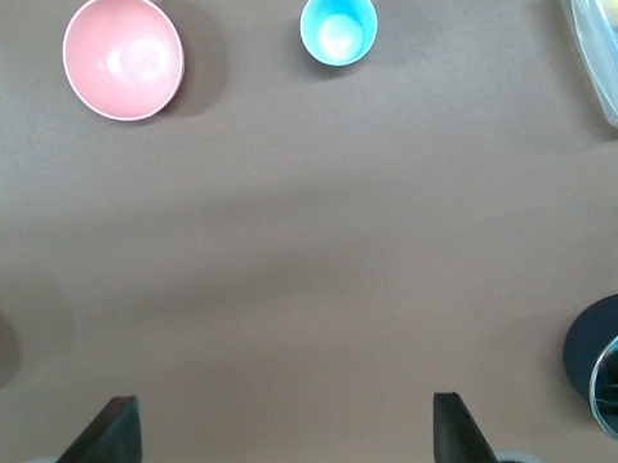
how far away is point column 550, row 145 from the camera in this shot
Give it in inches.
22.7 inches
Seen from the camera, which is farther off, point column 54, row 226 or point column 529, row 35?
Point column 54, row 226
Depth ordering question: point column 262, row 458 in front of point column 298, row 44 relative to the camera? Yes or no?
No
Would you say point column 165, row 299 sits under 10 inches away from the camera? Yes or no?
No
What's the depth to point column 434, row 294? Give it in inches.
24.7 inches
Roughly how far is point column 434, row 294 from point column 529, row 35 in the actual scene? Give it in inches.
12.8 inches
